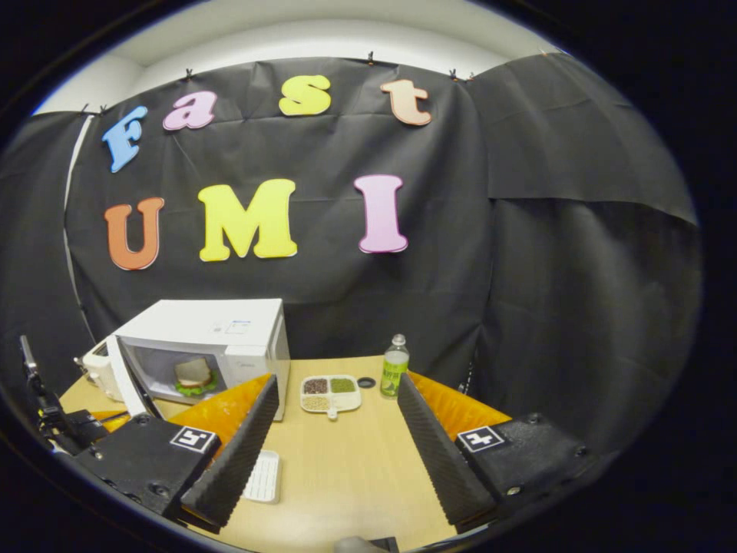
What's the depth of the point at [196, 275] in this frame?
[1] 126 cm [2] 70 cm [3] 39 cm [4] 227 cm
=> 2
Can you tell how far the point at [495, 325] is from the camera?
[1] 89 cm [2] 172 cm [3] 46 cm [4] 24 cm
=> 1
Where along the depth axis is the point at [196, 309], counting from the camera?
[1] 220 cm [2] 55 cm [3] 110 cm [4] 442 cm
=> 2
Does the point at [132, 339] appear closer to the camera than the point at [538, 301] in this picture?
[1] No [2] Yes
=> 2
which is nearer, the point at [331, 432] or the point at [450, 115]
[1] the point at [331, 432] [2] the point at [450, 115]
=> 1
